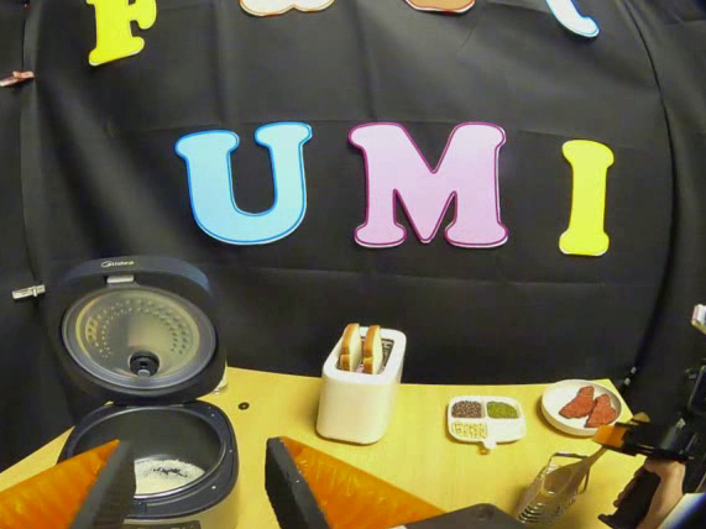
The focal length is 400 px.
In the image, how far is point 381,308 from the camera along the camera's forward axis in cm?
93.2

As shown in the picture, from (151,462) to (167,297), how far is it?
301mm

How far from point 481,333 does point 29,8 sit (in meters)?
1.79

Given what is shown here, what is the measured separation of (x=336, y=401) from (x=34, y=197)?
103.6 cm

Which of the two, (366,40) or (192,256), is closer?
(366,40)

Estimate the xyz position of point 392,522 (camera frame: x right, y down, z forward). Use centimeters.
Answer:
(1.9, 7.7, 8.7)

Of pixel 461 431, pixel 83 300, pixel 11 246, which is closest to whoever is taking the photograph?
pixel 83 300

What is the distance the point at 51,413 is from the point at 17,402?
0.15 metres

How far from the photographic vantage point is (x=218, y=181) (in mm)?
886

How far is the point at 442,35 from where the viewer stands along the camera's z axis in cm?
77.7

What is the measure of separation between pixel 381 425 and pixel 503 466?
0.25 meters

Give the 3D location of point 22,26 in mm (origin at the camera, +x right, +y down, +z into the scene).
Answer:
(-977, -956, 741)

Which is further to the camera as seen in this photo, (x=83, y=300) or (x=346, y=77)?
(x=346, y=77)

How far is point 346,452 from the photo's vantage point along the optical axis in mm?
637

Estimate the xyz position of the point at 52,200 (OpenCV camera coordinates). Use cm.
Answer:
(-84.9, -22.2, 88.5)

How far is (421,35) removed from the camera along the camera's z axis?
77.9 cm

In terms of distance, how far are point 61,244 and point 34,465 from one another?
0.75 meters

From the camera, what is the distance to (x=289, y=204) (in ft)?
2.93

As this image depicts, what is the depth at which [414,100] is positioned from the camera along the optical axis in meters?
0.82

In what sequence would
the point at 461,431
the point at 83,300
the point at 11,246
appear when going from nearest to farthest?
the point at 83,300 < the point at 461,431 < the point at 11,246

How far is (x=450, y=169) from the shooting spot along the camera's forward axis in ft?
2.80

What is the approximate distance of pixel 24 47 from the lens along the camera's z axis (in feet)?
2.49

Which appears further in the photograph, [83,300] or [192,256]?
[192,256]
